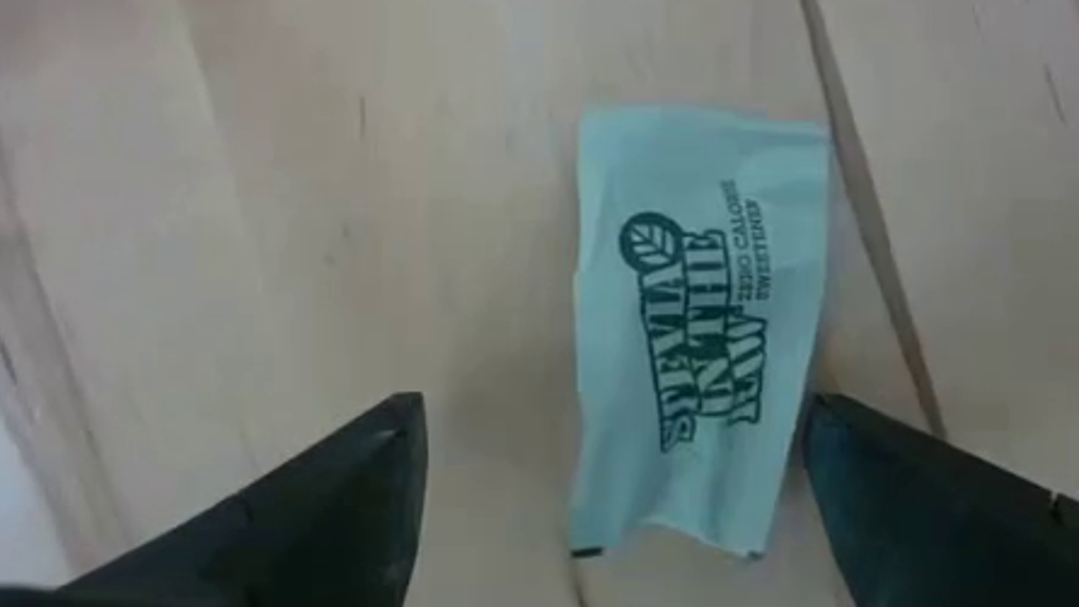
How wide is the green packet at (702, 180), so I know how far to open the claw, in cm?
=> 3.2 centimetres
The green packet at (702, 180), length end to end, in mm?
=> 59 millimetres
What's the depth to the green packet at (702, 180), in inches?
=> 4.1 inches
